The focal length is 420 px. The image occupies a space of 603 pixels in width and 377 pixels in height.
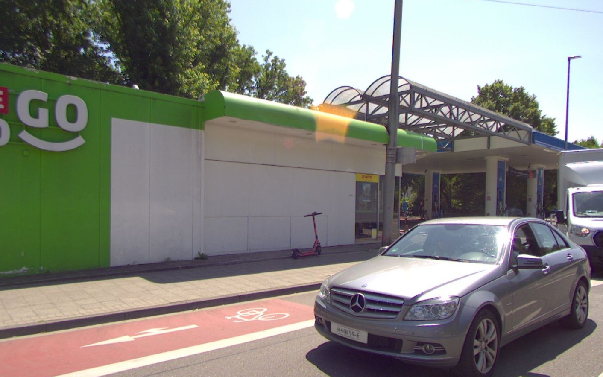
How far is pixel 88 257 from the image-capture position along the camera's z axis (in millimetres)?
8353

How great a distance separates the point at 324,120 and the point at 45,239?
7.48 meters

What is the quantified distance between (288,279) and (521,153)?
25.4 meters

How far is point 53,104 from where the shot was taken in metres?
7.98

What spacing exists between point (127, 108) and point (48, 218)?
2739mm

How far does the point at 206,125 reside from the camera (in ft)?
34.9

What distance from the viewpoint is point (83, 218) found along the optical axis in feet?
27.3

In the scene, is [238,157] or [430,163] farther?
[430,163]

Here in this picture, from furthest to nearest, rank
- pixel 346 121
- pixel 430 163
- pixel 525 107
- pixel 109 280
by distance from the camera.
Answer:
1. pixel 525 107
2. pixel 430 163
3. pixel 346 121
4. pixel 109 280

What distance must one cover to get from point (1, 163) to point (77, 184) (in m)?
1.35

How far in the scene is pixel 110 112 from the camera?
28.7 ft

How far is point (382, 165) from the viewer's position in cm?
1569

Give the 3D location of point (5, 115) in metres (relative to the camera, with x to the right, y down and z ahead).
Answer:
(-5.39, -1.28, 7.42)

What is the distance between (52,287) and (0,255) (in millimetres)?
1389

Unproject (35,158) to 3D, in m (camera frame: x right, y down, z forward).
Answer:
(-5.06, -0.56, 7.76)

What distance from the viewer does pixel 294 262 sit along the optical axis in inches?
417

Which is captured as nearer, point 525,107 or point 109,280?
point 109,280

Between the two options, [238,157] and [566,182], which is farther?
[566,182]

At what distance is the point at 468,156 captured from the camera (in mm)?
31064

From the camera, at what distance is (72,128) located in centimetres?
811

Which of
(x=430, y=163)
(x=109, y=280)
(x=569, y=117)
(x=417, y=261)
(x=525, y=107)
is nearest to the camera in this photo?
(x=417, y=261)

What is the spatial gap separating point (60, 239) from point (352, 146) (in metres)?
9.51

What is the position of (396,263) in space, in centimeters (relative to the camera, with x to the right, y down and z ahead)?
(103, 79, 471)
